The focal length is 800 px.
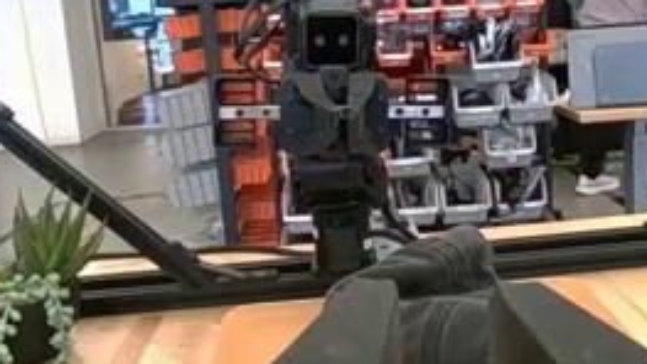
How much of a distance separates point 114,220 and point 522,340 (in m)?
0.700

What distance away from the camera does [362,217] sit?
76.6cm

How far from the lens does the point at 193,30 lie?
126.00 inches

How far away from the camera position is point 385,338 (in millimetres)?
83

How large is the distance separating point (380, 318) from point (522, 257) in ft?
2.367

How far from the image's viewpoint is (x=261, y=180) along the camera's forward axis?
2930 mm

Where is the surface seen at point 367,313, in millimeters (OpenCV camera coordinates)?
(5, 15, 90)

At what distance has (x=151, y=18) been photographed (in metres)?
5.231

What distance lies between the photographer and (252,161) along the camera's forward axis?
2940mm

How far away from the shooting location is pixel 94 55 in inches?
209.02

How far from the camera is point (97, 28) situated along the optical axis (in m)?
5.288

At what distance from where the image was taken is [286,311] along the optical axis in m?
0.600

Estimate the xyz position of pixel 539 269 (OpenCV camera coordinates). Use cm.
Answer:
(20.9, 8.4, 76.1)

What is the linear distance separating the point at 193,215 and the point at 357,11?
2991 mm

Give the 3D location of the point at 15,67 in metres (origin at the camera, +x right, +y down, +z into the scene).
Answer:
(-1.981, -0.742, 5.241)
